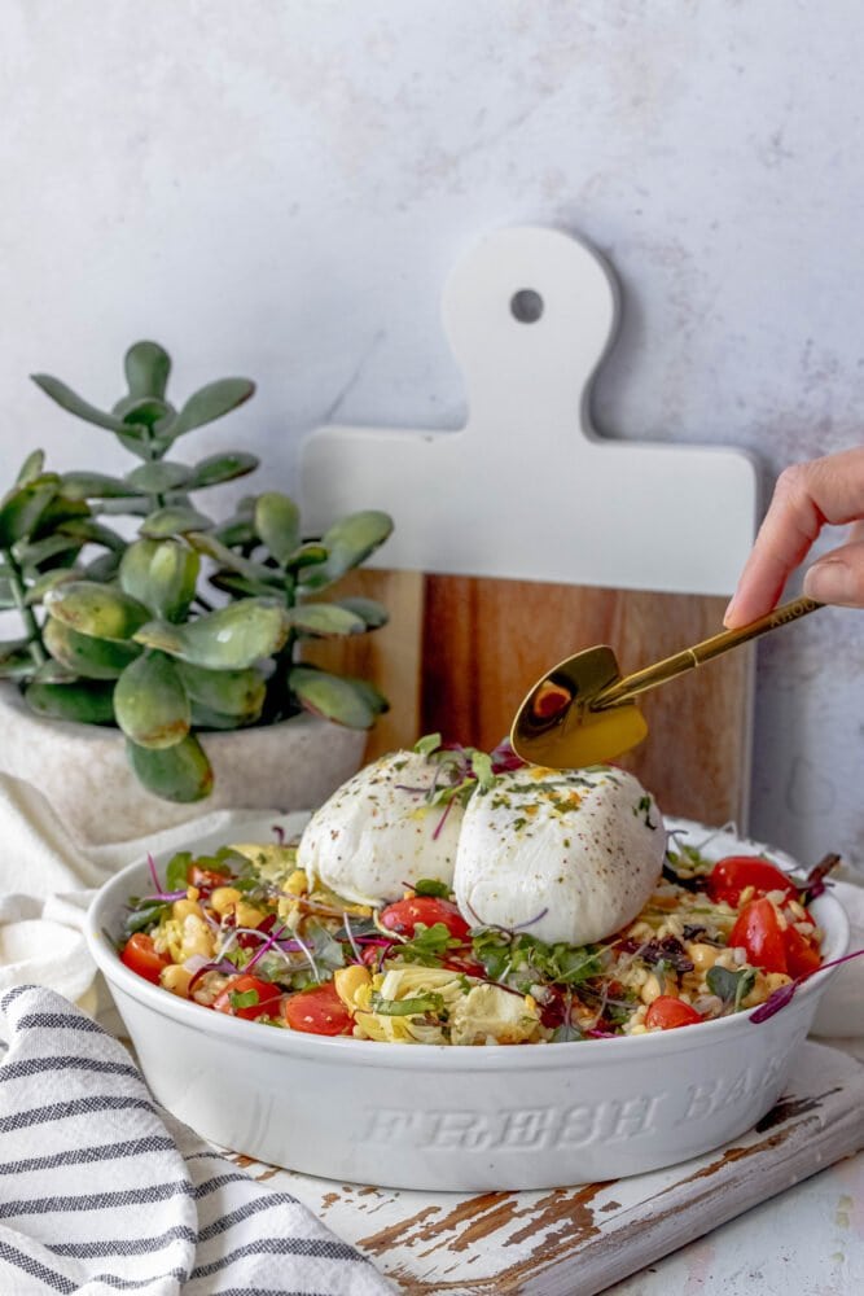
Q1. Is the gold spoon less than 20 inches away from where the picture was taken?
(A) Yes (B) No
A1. B

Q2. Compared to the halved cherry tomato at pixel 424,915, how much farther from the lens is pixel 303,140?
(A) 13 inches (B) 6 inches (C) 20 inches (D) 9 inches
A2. A

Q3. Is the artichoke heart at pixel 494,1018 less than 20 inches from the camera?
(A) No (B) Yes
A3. A

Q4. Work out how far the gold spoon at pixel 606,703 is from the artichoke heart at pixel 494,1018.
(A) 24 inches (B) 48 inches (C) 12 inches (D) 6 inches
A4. D

